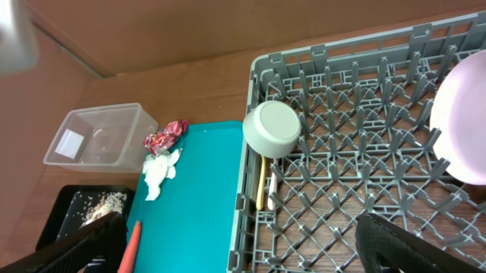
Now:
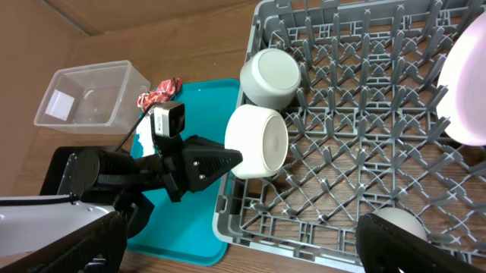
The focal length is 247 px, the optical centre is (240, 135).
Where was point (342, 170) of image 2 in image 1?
[351, 215]
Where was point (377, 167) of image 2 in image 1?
[386, 209]
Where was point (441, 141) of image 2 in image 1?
[444, 179]
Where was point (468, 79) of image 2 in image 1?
[458, 120]
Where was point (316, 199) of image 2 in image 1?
[329, 247]
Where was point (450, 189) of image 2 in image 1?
[463, 229]
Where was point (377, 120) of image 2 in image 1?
[379, 162]
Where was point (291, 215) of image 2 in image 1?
[306, 267]
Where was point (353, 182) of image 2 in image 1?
hidden
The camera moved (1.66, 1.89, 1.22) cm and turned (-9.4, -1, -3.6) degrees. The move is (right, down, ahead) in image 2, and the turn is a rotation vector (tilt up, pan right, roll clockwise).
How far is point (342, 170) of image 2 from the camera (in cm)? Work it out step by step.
Match in image 1: (351, 215)
Lens distortion: small
Corrected for the turn = (351, 215) rotated by (9.4, 1, 3.6) degrees = (348, 179)
Parallax in y = 179 - 170 = 9 px, too small to triangulate
Depth by eye ≈ 43.9 cm
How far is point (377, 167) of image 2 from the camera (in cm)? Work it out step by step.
Match in image 1: (386, 209)
Lens distortion: small
Corrected for the turn = (386, 209) rotated by (9.4, 1, 3.6) degrees = (383, 176)
Parallax in y = 176 - 167 = 9 px, too small to triangulate
Depth by eye ≈ 41.9 cm
